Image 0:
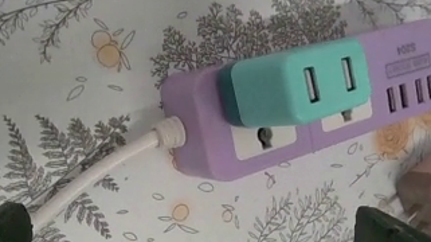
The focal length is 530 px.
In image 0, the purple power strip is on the right.
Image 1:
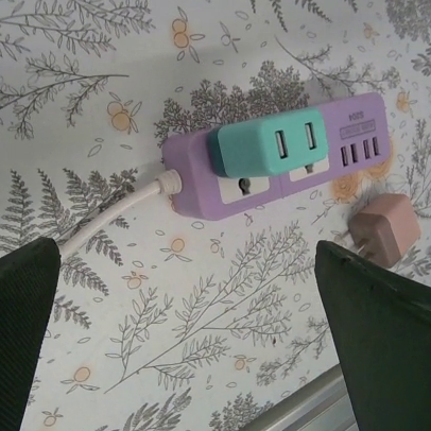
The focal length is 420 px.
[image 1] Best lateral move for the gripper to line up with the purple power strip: right.
